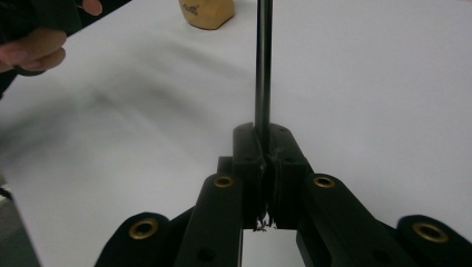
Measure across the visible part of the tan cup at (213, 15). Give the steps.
Real span ≈ 7.6 cm
Opposite edges: (184, 15), (234, 15)
Span in pixels = 234 - 184 = 50 px
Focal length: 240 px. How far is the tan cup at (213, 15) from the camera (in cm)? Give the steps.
Depth = focal length · real span / span in pixels = 240 · 7.6 / 50 = 36.5 cm
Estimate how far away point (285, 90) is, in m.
0.261
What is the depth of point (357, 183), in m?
0.186
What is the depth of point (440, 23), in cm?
27.2
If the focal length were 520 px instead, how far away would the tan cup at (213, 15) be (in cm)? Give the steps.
Depth = focal length · real span / span in pixels = 520 · 7.6 / 50 = 79.0 cm
